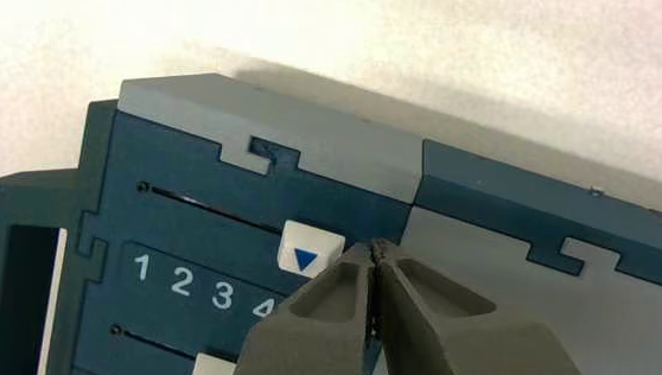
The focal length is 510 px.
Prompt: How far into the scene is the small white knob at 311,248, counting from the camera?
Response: The depth is 0.150 meters.

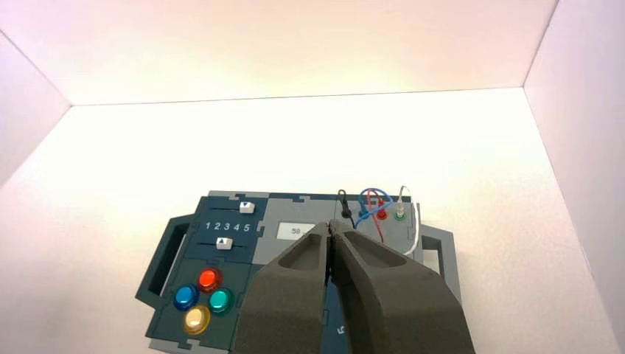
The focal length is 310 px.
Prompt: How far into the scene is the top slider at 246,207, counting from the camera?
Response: The depth is 0.425 meters.

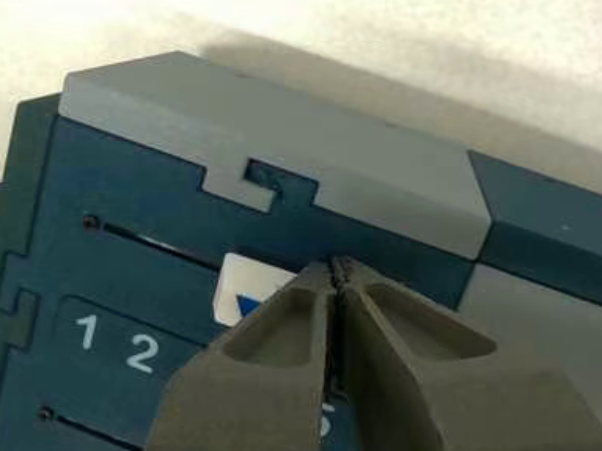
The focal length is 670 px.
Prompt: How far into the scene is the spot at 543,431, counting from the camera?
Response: The depth is 0.072 meters.

